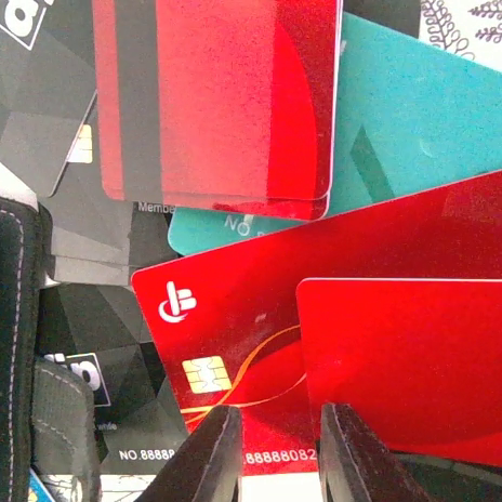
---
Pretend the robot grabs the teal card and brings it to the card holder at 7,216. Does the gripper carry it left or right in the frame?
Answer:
Left
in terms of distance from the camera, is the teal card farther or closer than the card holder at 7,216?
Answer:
Closer
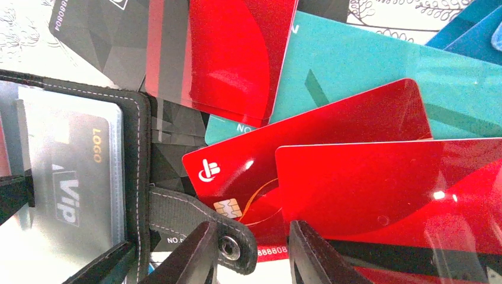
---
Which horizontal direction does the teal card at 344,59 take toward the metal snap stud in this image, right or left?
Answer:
Left
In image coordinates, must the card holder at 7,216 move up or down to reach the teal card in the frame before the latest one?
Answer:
Up
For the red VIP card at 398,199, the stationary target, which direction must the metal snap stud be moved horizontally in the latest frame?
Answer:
Right
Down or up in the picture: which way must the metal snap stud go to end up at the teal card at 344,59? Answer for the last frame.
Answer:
Up
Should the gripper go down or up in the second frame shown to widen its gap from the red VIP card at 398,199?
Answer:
Down
